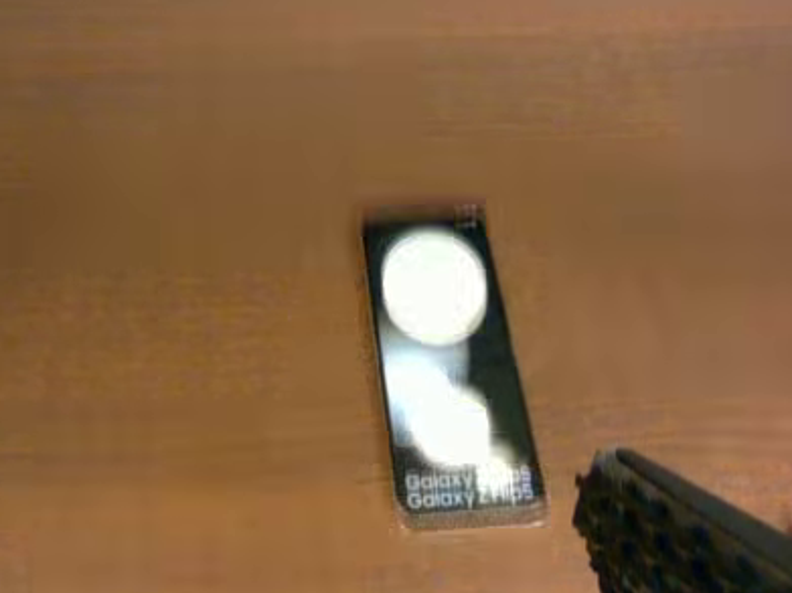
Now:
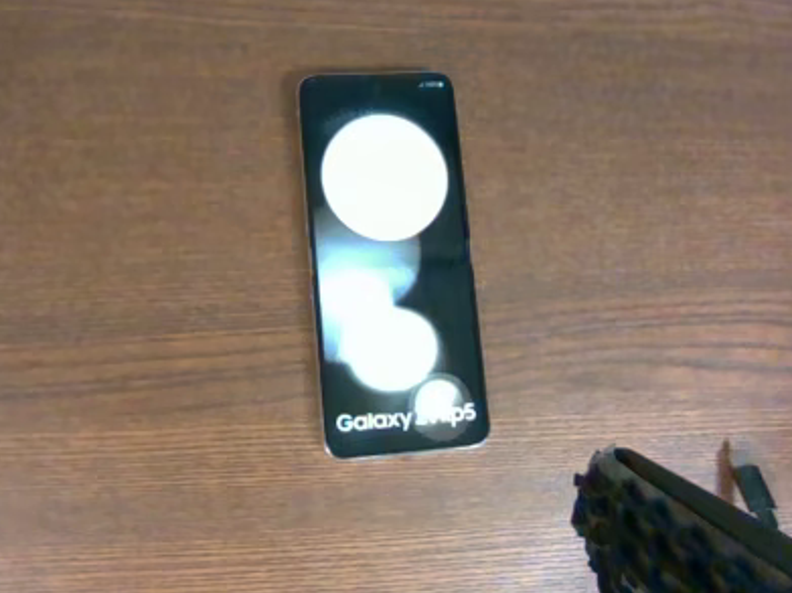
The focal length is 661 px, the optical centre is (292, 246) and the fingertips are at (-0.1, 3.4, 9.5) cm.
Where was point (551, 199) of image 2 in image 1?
[582, 304]
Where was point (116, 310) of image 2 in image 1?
[218, 406]
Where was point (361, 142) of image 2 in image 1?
[413, 261]
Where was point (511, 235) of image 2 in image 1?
[548, 335]
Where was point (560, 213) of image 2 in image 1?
[590, 316]
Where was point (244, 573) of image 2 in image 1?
out of view
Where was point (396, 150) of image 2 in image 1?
[442, 264]
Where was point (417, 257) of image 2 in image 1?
[468, 353]
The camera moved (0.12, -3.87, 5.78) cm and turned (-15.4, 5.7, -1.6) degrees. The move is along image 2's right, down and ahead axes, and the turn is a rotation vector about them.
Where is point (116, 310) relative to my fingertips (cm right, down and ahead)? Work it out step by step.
Same point in image 1: (218, 406)
Lens distortion: small
Without the rotation = (218, 406) rotated by (15.4, -5.7, 1.6) degrees = (151, 223)
Disparity in y = 223 - 310 = -87 px
Pixels from centre = 223 - 246 = -23 px
Depth = (focal length * move down - pixels from centre * move ahead) / disparity = (661 * (-3.87) - (-23) * 5.78) / (-87) = (-2558.07 - (-132.94)) / (-87) = -2425.13 / (-87) = 27.9 cm
Right of the camera = (x - centre x) * depth / focal length = (116 - 292) * 27.9 / 661 = -7.4 cm
Down from the camera = (y - centre y) * depth / focal length = (310 - 246) * 27.9 / 661 = 2.7 cm
From the fingertips = (right, down, depth) - fingertips = (-7.4, 2.7, 27.9) - (-0.1, 3.4, 9.5) = (-7.3, -0.7, 18.4) cm
Between the fingers? no
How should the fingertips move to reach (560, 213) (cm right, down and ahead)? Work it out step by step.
Same point in image 1: (590, 316)
Lens distortion: small
Without the rotation = (590, 316) rotated by (15.4, -5.7, 1.6) degrees = (516, 145)
Disparity in y = 145 - 213 = -68 px
Pixels from centre = 145 - 246 = -101 px
Depth = (focal length * move down - pixels from centre * move ahead) / disparity = (661 * (-3.87) - (-101) * 5.78) / (-68) = (-2558.07 - (-583.78)) / (-68) = -1974.29 / (-68) = 29.0 cm
Right of the camera = (x - centre x) * depth / focal length = (560 - 292) * 29.0 / 661 = 11.8 cm
Down from the camera = (y - centre y) * depth / focal length = (213 - 246) * 29.0 / 661 = -1.4 cm
From the fingertips = (right, down, depth) - fingertips = (11.8, -1.4, 29.0) - (-0.1, 3.4, 9.5) = (11.9, -4.8, 19.5) cm
Between the fingers? no
